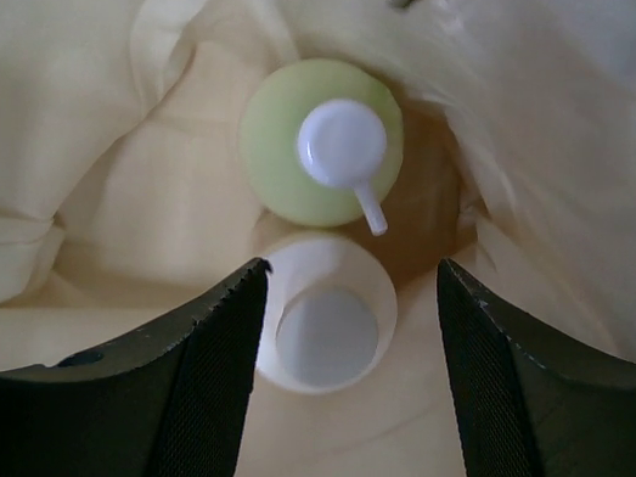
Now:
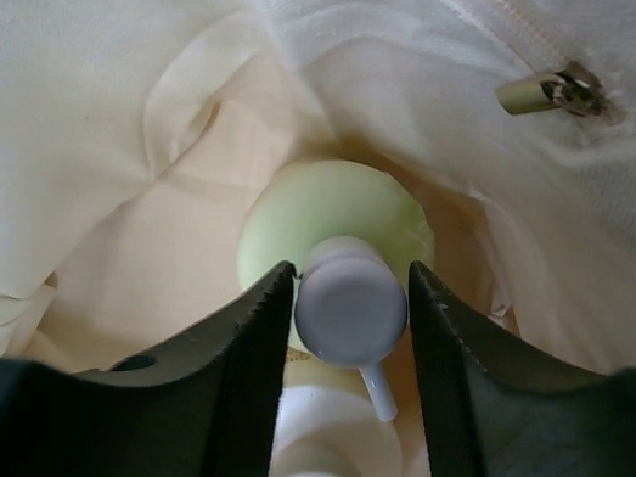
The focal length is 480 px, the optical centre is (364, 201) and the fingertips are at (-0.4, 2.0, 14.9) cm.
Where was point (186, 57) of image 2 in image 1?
out of view
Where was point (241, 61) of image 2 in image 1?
out of view
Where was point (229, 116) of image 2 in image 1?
[206, 56]
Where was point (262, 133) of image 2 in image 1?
[237, 70]
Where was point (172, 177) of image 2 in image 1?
[160, 117]
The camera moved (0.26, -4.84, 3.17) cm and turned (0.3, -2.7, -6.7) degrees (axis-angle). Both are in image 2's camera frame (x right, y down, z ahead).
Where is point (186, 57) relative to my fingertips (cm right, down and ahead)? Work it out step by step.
Same point in image 1: out of view, so can't triangulate
Depth ≈ 15.7 cm
Right of the camera = (x - centre x) * depth / focal length = (186 - 364) * 15.7 / 480 = -5.8 cm
Down from the camera = (y - centre y) * depth / focal length = (57 - 201) * 15.7 / 480 = -4.7 cm
Offset = (right, down, depth) - fingertips = (-5.8, -4.7, 15.7) - (-0.4, 2.0, 14.9) = (-5.4, -6.7, 0.8) cm
Between the fingers? no
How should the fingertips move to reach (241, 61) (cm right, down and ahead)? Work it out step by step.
Same point in image 1: out of view, so can't triangulate
Depth ≈ 16.7 cm
Right of the camera = (x - centre x) * depth / focal length = (241 - 364) * 16.7 / 480 = -4.3 cm
Down from the camera = (y - centre y) * depth / focal length = (61 - 201) * 16.7 / 480 = -4.9 cm
Offset = (right, down, depth) - fingertips = (-4.3, -4.9, 16.7) - (-0.4, 2.0, 14.9) = (-3.9, -6.9, 1.8) cm
Between the fingers? no
